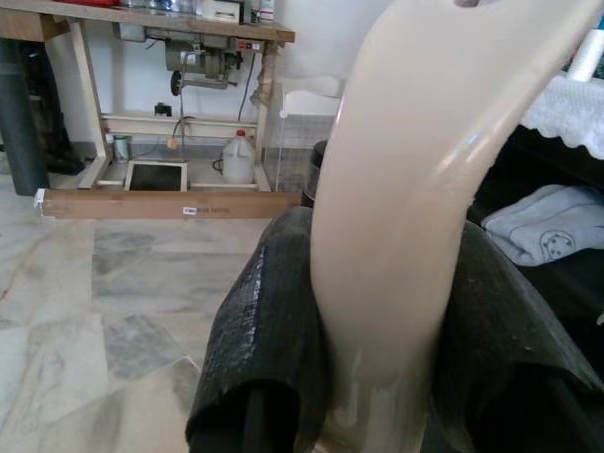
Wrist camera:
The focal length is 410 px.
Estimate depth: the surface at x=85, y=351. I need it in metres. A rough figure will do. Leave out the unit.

0.98

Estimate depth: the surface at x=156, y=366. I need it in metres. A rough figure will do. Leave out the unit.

0.97

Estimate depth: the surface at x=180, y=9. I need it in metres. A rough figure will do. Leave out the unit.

1.41

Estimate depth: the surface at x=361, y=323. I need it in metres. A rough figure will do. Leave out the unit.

0.06

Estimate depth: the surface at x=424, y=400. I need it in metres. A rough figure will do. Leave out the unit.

0.07

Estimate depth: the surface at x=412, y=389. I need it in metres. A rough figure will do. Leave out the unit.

0.06

